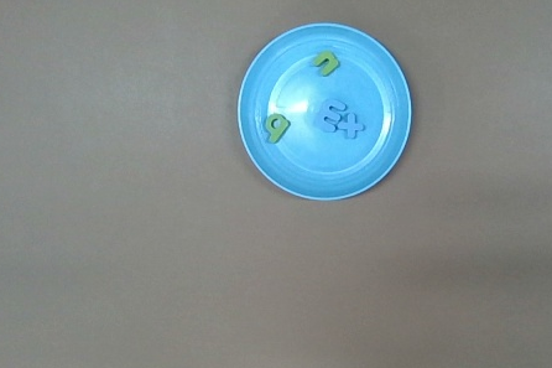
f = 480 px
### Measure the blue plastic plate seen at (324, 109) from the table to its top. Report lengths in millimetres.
20

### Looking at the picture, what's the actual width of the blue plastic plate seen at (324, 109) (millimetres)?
197

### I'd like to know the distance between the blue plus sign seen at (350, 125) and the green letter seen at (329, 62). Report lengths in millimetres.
76

